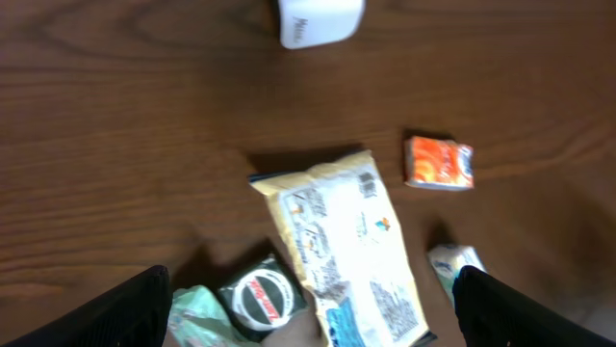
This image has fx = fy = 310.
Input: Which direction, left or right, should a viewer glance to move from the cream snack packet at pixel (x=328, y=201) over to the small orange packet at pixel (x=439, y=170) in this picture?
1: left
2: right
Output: 2
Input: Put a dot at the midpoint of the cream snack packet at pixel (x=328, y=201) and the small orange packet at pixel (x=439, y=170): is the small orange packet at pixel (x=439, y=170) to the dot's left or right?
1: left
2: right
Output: 2
